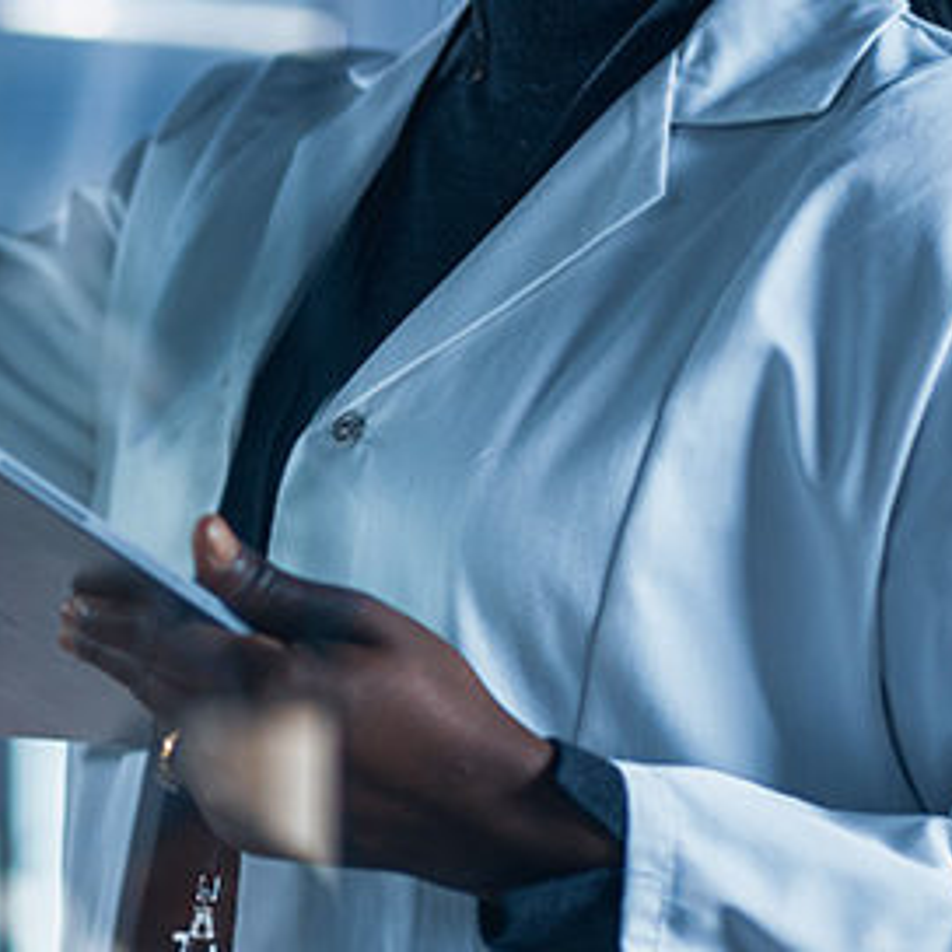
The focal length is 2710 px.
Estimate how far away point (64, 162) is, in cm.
125.3
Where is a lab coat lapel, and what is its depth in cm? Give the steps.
Location: (540, 232)
Endpoints: (330, 411), (673, 89)
Size in the image = √((673 - 330)² + (411 - 89)²) = 470 px
Actual size ≈ 16.0 cm
Depth = focal length × actual size / size in the image = 2710 × 16.0 / 470 = 92.3 cm
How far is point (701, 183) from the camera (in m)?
0.909
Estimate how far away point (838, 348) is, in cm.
84.2
